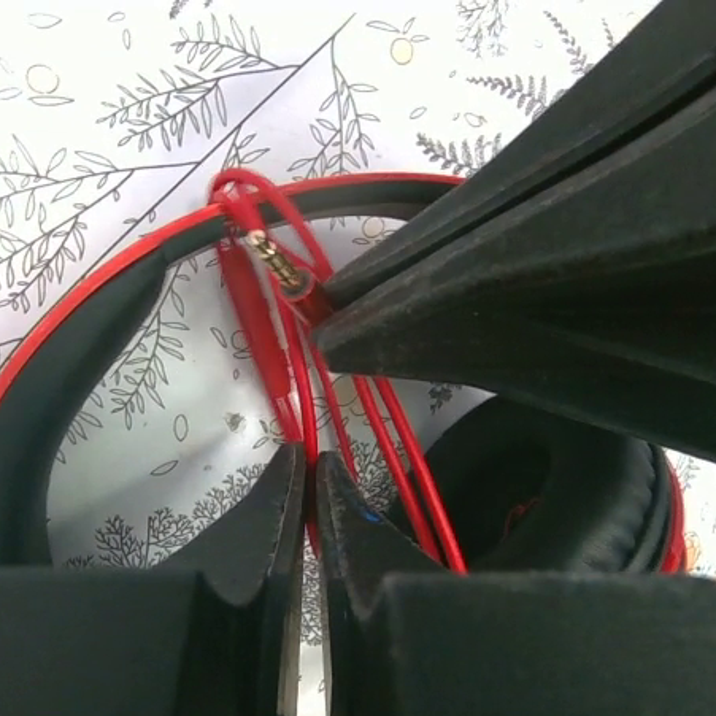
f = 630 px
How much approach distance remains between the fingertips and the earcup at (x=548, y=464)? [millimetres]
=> ~6 mm
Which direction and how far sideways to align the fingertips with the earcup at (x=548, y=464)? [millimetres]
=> right by 62 mm
